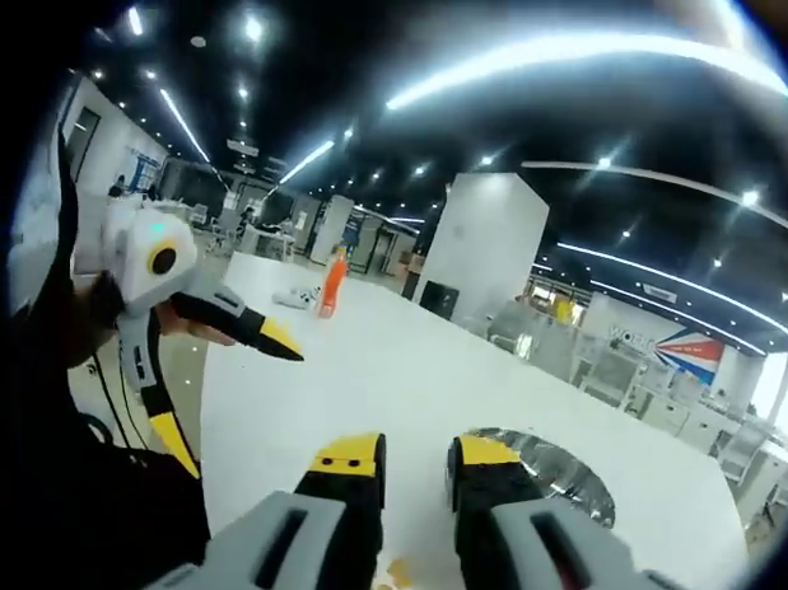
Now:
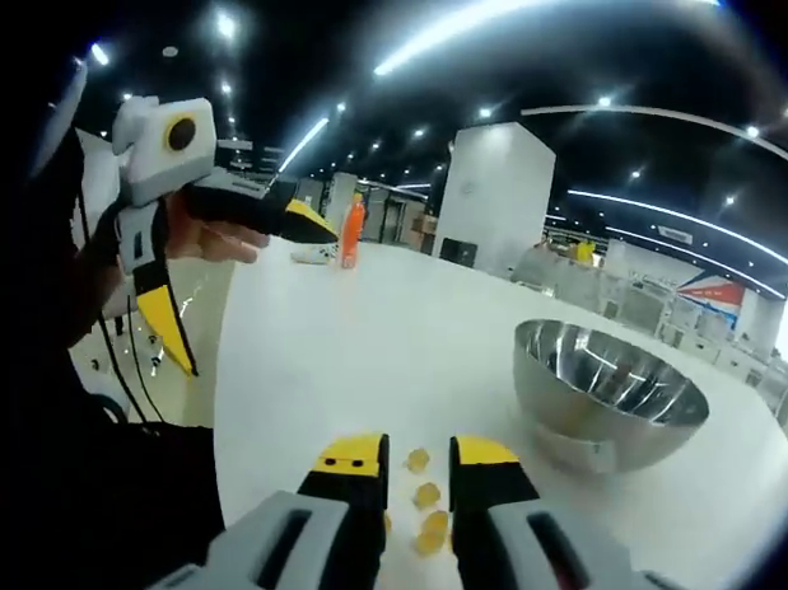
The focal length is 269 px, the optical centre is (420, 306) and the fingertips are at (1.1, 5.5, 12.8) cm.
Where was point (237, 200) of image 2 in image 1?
[219, 314]
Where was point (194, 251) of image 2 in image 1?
[182, 334]
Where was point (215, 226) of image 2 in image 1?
[200, 324]
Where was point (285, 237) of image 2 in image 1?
[260, 349]
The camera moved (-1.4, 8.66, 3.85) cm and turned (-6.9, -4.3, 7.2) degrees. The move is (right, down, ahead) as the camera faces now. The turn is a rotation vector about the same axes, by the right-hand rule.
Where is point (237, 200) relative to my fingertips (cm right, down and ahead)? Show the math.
In image 1: (219, 314)
Lens distortion: too large to triangulate
Estimated depth: about 16.2 cm
Right of the camera: about -14.3 cm
Down from the camera: about -8.3 cm
Offset = (right, down, depth) - fingertips = (-14.3, -8.3, 16.2) - (1.1, 5.5, 12.8) = (-15.4, -13.8, 3.4) cm
Between the fingers? no
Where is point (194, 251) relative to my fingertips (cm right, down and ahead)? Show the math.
In image 1: (182, 334)
Lens distortion: too large to triangulate
Estimated depth: about 18.5 cm
Right of the camera: about -21.6 cm
Down from the camera: about -5.3 cm
Offset = (right, down, depth) - fingertips = (-21.6, -5.3, 18.5) - (1.1, 5.5, 12.8) = (-22.7, -10.8, 5.7) cm
Between the fingers? no
